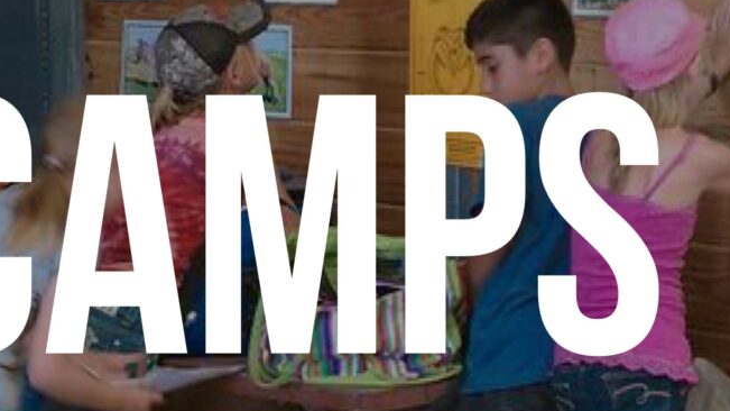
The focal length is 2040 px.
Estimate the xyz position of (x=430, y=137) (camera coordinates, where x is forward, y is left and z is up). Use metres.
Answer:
(4.48, -0.14, 0.15)

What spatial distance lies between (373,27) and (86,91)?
3.24ft

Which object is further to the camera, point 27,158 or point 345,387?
point 27,158

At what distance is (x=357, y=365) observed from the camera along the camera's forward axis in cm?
381

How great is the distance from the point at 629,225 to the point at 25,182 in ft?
3.70

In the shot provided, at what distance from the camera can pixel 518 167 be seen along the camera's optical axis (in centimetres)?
389

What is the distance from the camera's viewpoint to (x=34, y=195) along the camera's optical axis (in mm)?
3584

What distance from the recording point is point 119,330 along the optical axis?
4.06 m

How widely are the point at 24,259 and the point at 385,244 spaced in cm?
78

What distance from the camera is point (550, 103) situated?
3.85m

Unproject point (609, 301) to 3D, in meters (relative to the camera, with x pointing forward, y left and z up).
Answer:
(3.73, -0.44, -0.17)

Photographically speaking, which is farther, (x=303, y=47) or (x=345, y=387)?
(x=303, y=47)

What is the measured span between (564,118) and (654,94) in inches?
8.5

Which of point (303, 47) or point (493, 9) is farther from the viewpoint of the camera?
point (303, 47)

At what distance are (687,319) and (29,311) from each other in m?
1.37

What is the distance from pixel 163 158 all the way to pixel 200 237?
191 millimetres

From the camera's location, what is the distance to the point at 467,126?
14.2 ft

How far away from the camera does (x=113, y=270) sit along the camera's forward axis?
4115mm

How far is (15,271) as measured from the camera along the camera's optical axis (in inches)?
139

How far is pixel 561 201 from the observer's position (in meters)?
3.83

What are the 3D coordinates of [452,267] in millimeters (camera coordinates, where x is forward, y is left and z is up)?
(3926, -168, -120)
